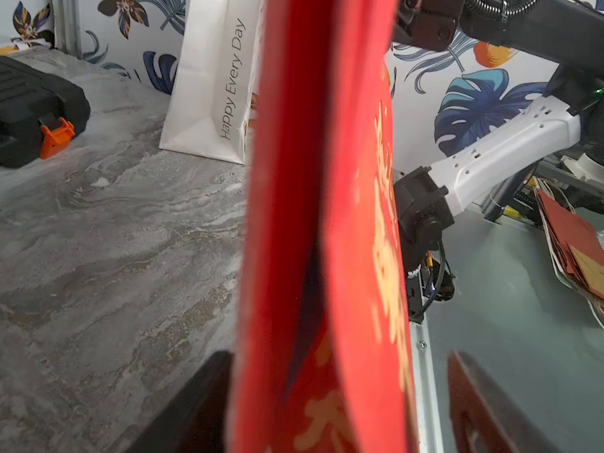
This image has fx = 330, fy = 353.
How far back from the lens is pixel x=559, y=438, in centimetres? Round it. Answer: approximately 40 cm
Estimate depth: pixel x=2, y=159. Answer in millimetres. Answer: approximately 434 mm
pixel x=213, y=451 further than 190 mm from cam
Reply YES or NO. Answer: NO
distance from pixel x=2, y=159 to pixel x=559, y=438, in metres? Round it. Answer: approximately 0.73 m
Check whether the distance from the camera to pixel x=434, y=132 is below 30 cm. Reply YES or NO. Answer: NO
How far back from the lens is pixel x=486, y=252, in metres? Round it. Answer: approximately 0.64 m
